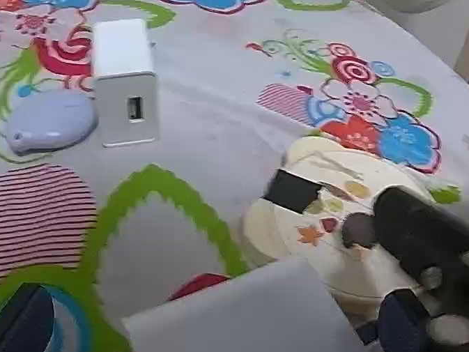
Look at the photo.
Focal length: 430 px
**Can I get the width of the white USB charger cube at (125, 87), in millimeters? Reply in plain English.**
To fit around the white USB charger cube at (125, 87), the fingers should spread 26 millimetres.

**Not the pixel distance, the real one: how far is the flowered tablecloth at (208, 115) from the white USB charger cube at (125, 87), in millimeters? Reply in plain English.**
The 3D distance between the flowered tablecloth at (208, 115) and the white USB charger cube at (125, 87) comes to 49 millimetres.

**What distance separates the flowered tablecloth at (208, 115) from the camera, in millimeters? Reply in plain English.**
In camera coordinates, the flowered tablecloth at (208, 115) has a depth of 201 millimetres.

